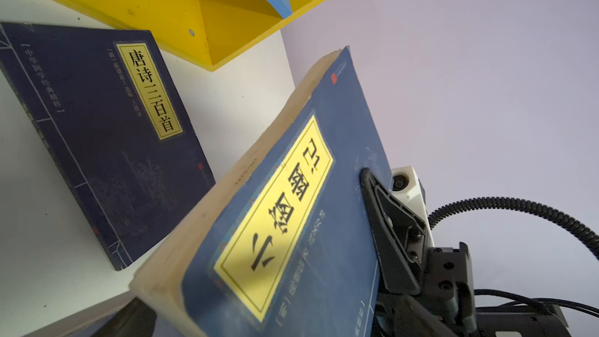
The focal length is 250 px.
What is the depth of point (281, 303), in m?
0.092
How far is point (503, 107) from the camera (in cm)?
52.1
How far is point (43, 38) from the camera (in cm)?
19.3
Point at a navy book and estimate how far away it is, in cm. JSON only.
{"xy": [91, 83], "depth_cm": 21.6}
